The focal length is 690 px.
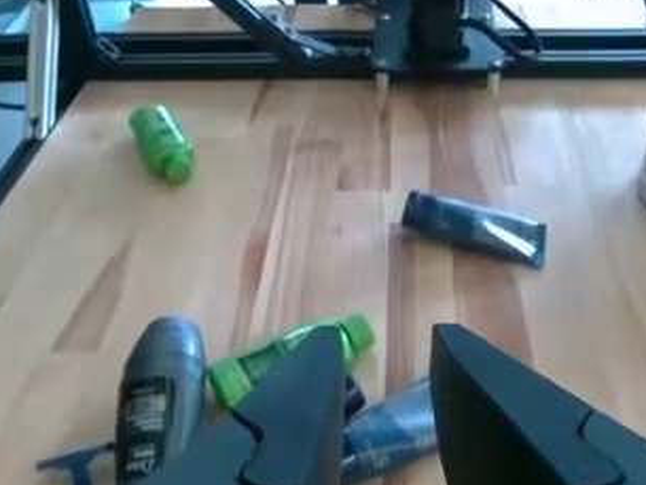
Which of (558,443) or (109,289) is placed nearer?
(558,443)

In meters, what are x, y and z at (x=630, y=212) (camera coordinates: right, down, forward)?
(0.228, -0.022, 0.504)

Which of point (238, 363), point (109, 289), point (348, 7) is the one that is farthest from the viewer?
point (348, 7)

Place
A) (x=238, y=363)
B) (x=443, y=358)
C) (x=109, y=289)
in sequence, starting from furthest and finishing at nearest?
(x=109, y=289) → (x=238, y=363) → (x=443, y=358)

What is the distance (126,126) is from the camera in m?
0.633

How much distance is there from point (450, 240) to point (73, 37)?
17.00 inches

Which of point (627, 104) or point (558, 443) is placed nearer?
point (558, 443)

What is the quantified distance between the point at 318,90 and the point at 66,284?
0.311m

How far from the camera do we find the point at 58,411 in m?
0.400

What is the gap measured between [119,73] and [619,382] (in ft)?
1.792

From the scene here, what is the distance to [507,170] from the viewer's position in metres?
0.553

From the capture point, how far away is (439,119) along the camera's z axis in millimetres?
612

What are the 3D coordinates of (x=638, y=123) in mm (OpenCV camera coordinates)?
(276, -104, 591)

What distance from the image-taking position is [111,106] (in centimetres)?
66.0

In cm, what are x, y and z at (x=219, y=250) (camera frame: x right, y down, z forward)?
(-7.5, 0.6, 49.9)

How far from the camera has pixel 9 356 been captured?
433 mm

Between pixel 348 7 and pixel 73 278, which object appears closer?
pixel 73 278

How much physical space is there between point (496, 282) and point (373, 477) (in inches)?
6.56

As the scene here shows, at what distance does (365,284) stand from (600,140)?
0.261 m

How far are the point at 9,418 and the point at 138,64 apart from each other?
1.332 ft

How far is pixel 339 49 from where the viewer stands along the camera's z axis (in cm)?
67.8

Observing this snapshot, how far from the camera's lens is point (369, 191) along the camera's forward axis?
1.775 ft

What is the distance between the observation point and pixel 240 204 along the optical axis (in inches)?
21.18
